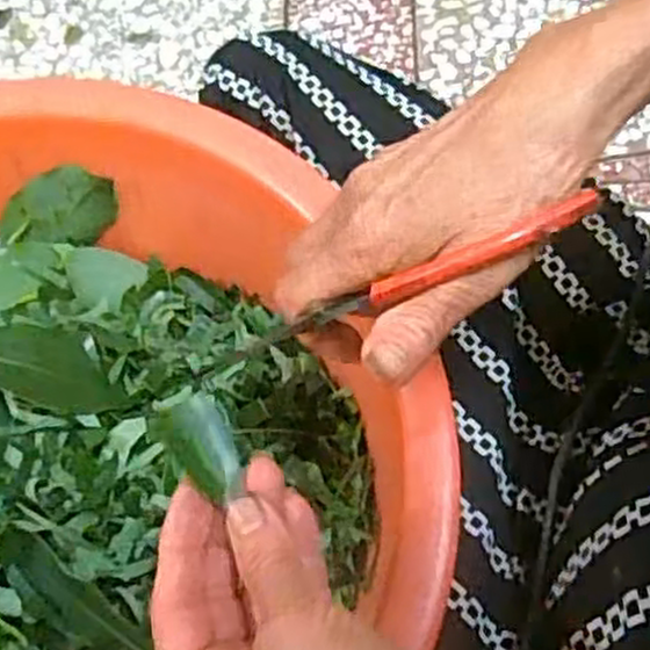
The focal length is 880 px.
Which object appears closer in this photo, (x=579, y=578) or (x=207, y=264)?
(x=579, y=578)

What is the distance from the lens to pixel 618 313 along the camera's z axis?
16.87 inches

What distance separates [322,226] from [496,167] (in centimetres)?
7.4

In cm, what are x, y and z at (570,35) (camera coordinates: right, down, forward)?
(7.8, -9.2, 28.1)

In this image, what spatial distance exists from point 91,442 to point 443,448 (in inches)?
7.14

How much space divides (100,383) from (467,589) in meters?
0.218

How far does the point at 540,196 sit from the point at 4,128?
0.302 metres

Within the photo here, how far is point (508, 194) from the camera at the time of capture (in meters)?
0.272

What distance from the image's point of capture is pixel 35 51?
1.042m

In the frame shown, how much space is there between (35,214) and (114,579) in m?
0.212

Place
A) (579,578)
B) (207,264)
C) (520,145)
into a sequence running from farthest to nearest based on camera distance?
(207,264), (579,578), (520,145)

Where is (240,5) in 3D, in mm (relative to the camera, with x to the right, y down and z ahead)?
(-102, -388, 1075)

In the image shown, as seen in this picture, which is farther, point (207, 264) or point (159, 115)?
point (207, 264)

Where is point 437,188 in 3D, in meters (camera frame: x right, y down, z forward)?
(0.036, -0.044, 0.282)

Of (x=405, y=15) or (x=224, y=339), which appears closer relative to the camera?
(x=224, y=339)

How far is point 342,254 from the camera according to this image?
0.978 feet

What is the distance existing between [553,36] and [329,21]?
82.1cm

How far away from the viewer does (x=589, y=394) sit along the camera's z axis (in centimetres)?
41.6

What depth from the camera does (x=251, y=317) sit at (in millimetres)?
488

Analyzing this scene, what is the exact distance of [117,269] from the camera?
1.664 ft

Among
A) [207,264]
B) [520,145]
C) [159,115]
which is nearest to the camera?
[520,145]

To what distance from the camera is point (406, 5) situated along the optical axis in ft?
3.506

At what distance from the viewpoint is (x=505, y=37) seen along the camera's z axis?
3.423 ft
